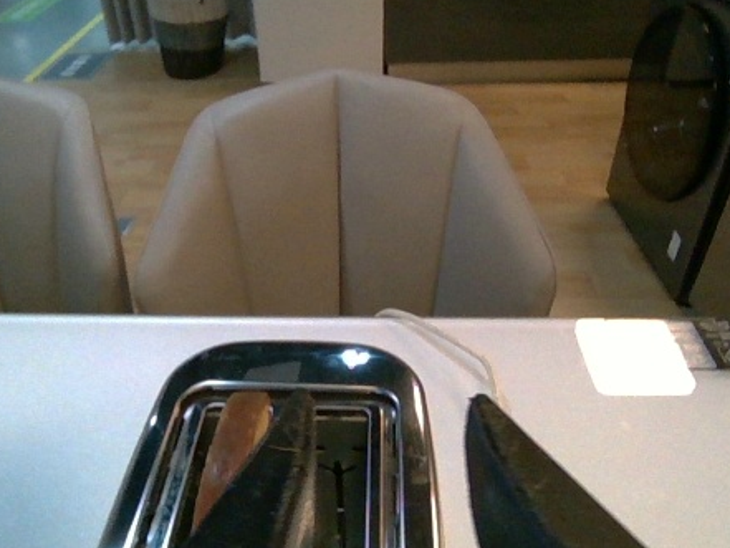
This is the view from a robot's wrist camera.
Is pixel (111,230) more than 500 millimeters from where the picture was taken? Yep
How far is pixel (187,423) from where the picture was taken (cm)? The camera is 35.2 centimeters from pixel (187,423).
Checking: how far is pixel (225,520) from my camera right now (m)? Close to 0.071 meters.
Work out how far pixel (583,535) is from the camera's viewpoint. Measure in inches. I'd estimate 2.8 inches.
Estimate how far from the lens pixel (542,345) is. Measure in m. Depth: 0.675 meters.
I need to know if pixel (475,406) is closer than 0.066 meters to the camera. Nope
